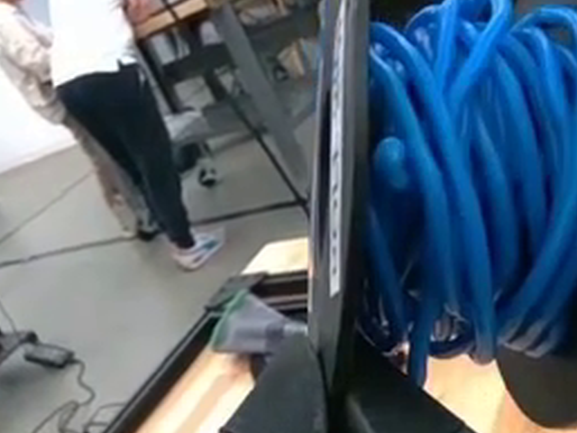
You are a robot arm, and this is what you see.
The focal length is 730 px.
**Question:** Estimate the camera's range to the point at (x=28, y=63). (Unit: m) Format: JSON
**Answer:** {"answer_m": 3.25}

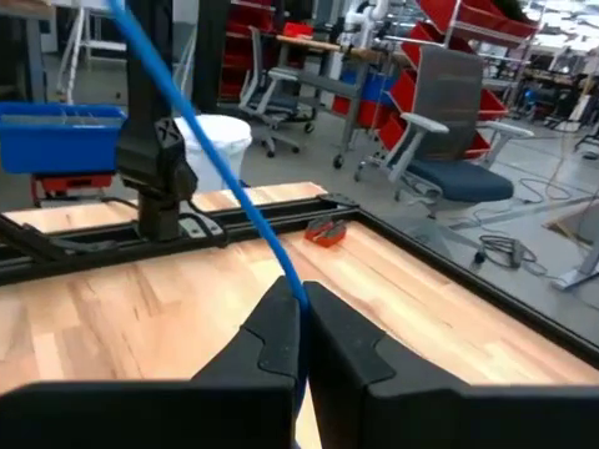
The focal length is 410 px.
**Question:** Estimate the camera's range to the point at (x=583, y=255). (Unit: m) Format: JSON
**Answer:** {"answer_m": 2.83}

